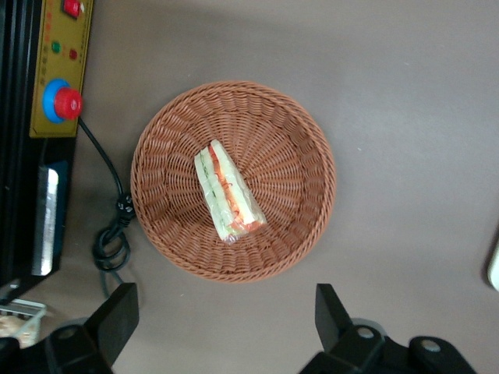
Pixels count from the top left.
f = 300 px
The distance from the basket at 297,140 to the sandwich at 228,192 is 13.7 cm.
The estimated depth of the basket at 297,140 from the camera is 44.9 cm.
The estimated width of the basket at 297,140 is 29.1 cm.
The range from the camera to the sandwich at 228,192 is 39.0 cm.
